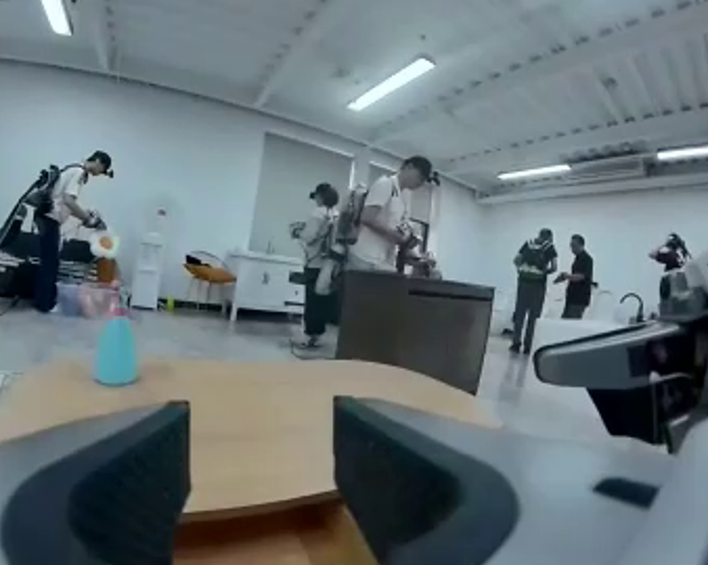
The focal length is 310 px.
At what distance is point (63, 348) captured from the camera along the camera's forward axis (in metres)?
1.312

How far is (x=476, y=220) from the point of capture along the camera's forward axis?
20.118 ft

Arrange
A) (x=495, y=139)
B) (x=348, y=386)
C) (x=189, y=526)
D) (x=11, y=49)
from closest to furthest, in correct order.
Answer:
1. (x=189, y=526)
2. (x=348, y=386)
3. (x=11, y=49)
4. (x=495, y=139)

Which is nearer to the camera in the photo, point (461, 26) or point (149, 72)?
point (461, 26)

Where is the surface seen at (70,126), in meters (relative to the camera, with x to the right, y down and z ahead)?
(-2.965, -1.701, 2.247)

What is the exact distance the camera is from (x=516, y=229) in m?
5.710

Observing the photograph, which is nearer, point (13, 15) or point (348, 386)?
point (348, 386)

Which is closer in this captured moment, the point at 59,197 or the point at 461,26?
the point at 59,197

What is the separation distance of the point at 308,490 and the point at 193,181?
3652 millimetres

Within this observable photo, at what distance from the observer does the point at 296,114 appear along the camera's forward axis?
3704 mm

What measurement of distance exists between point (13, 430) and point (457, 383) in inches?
73.44

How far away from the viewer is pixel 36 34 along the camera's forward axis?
5.231 feet

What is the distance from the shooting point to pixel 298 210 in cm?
413.0

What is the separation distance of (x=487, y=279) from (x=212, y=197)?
507.0cm

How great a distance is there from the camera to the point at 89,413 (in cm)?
33.5

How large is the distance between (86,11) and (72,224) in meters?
2.199

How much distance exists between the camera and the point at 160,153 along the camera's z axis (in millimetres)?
2920

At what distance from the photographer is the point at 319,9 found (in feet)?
6.680

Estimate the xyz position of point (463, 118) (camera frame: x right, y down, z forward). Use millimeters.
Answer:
(1479, -2020, 3798)

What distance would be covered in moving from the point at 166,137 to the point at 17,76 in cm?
197.7

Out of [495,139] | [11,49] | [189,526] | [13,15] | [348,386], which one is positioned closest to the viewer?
[189,526]

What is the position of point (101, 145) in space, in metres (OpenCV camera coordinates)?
(-2.667, -1.505, 2.501)

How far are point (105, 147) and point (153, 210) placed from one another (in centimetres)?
95.8
